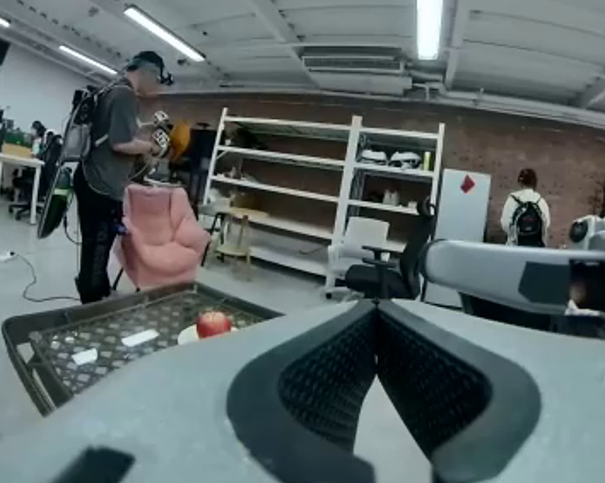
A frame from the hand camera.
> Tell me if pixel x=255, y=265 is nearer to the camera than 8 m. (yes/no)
yes
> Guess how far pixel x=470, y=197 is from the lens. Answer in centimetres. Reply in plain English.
Pixel x=470, y=197 sits 234.3 cm from the camera.
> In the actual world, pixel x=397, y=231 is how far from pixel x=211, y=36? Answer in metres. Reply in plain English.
Taking depth into account, pixel x=397, y=231 and pixel x=211, y=36 are 3.823 m apart.
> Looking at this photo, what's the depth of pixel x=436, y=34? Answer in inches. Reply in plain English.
From where the picture was taken, pixel x=436, y=34 is about 59.2 in away.
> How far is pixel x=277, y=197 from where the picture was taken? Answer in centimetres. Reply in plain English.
Pixel x=277, y=197 sits 396.7 cm from the camera.
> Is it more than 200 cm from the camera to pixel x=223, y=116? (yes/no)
yes
